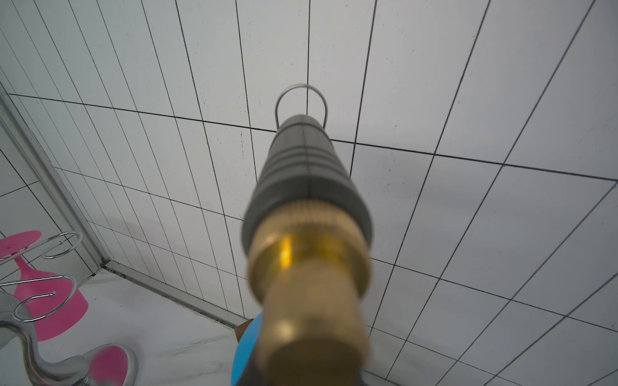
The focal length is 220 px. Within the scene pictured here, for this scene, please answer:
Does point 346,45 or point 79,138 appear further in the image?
point 79,138

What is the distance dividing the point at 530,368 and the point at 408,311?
0.170 metres

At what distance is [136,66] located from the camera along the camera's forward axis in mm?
302

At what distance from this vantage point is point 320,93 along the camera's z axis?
231mm

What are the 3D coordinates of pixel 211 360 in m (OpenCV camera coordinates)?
(-0.191, 0.340, 0.469)

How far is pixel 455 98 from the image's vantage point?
0.192m

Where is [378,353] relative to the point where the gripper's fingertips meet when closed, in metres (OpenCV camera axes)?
(0.155, 0.246, 0.333)

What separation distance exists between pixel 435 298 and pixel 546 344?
0.443 feet

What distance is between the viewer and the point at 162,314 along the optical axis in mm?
549

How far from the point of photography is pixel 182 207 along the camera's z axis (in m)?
0.432

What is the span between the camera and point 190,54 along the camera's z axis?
10.37 inches

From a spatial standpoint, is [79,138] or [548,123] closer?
[548,123]

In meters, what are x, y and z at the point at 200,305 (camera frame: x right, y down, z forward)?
(-0.269, 0.281, 0.581)

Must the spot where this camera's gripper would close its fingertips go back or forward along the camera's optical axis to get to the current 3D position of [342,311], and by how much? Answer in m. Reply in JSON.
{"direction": "back", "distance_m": 0.064}

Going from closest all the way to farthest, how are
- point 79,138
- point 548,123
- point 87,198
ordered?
point 548,123
point 79,138
point 87,198

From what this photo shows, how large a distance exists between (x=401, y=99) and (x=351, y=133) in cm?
5.7

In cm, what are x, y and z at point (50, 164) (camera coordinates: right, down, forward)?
(-62.8, -6.8, 54.1)

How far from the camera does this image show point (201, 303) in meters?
0.586

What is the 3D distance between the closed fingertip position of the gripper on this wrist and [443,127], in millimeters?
207

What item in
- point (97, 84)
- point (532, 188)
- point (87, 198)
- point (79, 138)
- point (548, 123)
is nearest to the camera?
point (548, 123)

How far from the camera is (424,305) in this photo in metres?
0.324

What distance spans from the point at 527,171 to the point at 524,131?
37mm

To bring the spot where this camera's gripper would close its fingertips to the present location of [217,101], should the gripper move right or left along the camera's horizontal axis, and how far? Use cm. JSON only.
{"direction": "left", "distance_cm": 10.9}

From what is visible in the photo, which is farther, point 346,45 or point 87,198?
point 87,198

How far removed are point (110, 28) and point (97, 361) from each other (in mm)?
584

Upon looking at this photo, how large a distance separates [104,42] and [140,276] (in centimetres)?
59.6

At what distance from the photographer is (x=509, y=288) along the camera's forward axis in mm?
261
